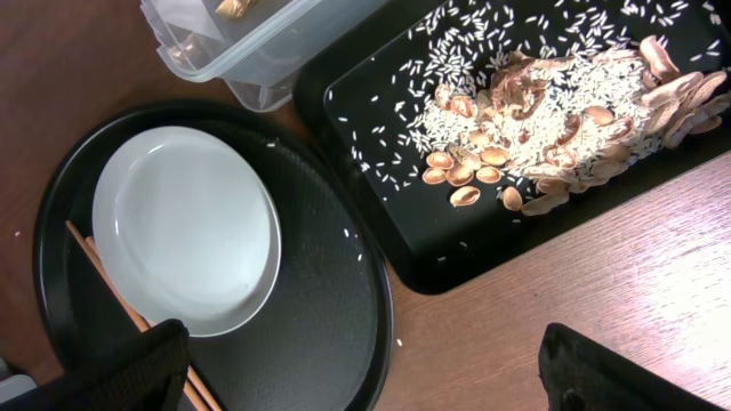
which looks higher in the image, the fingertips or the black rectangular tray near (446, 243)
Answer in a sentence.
In the image, the black rectangular tray near (446, 243) appears higher than the fingertips.
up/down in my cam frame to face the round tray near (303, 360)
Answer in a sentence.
In the wrist camera image, pointing straight at the round tray near (303, 360) requires the gripper to move down.
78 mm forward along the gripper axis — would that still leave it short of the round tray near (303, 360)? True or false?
true
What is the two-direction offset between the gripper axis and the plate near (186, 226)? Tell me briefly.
Go 164 mm to the left and 89 mm down.
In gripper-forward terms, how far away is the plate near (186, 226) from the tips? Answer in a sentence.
Counting only the direction the gripper points, the plate near (186, 226) is ahead of the jaw tips by 229 mm.
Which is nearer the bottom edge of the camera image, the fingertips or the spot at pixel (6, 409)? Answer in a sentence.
The spot at pixel (6, 409) is nearer the bottom of the camera image than the fingertips.
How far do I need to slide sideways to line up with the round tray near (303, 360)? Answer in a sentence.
Laterally, the round tray near (303, 360) lies away from the gripper tips by 55 mm to the left.
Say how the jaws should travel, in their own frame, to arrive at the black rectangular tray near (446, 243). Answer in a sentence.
It's 65 mm to the right, 79 mm down and 183 mm forward in the gripper's frame.
